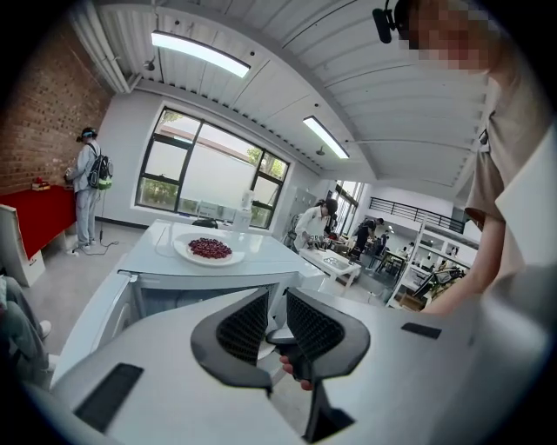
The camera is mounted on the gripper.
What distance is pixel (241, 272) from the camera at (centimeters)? 24.2 cm
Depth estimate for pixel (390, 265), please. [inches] 153.5 in
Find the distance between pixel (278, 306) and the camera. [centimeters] 33.3 cm
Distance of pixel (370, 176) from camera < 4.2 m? yes
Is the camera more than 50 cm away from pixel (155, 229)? no
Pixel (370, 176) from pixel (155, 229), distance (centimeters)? 408.9 cm
